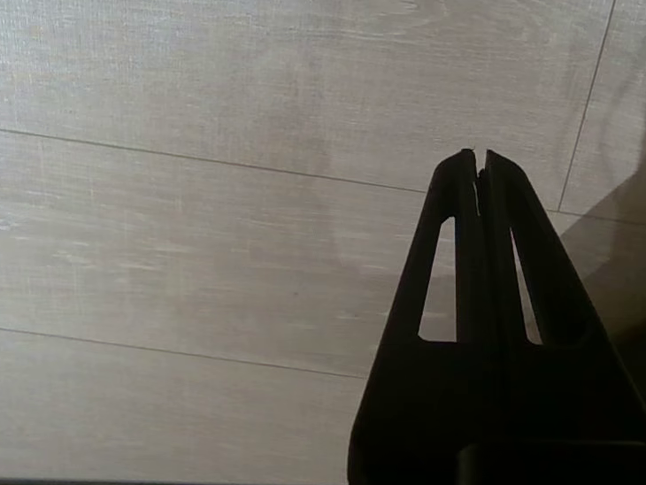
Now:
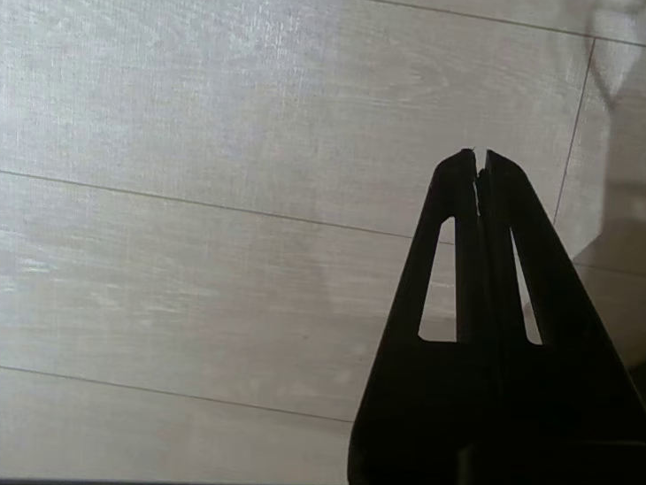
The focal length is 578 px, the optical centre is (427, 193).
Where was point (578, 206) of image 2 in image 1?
[596, 154]
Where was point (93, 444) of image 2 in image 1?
[82, 398]
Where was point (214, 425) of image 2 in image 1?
[205, 379]
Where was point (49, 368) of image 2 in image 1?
[26, 326]
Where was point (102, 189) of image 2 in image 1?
[55, 140]
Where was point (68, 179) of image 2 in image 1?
[15, 128]
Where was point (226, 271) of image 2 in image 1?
[204, 227]
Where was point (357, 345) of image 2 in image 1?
[351, 302]
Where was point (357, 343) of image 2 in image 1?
[351, 300]
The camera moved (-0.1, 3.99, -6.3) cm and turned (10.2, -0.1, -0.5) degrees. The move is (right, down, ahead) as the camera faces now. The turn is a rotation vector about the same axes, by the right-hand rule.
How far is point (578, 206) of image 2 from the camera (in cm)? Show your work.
In image 1: (596, 154)
Lens distortion: small
With the camera's turn undone = (596, 154) rotated by (-10.2, 0.1, 0.5) degrees = (598, 259)
Shift in y = 259 − 206 = 53 px
Pixels from centre = 259 − 193 = 66 px
Depth = (focal length × move down − pixels from centre × move ahead) ÷ shift = (578 × 3.99 − 66 × (-6.3)) ÷ 53 = (2306.22 − (-415.8)) ÷ 53 = 2722.02 ÷ 53 = 51.4 cm
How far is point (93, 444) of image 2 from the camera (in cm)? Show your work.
In image 1: (82, 398)
Lens distortion: small
With the camera's turn undone = (82, 398) rotated by (-10.2, 0.1, 0.5) degrees = (52, 519)
Shift in y = 519 − 444 = 75 px
Pixels from centre = 519 − 193 = 326 px
Depth = (focal length × move down − pixels from centre × move ahead) ÷ shift = (578 × 3.99 − 326 × (-6.3)) ÷ 75 = (2306.22 − (-2053.8)) ÷ 75 = 4360.02 ÷ 75 = 58.1 cm
